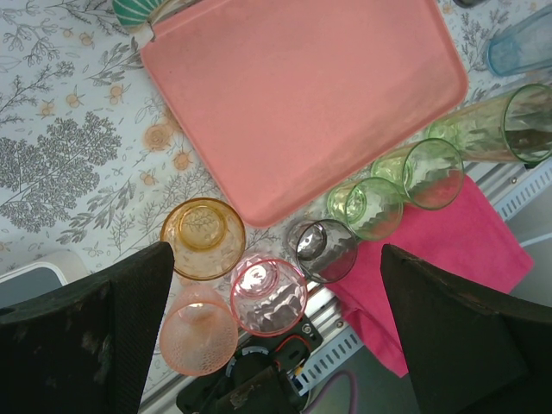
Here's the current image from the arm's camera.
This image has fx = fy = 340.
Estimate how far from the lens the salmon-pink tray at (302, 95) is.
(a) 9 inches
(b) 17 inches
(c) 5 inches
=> (b) 17 inches
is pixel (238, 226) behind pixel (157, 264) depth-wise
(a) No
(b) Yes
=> (b) Yes
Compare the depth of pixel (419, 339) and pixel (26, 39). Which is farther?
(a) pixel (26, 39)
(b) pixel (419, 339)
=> (a) pixel (26, 39)
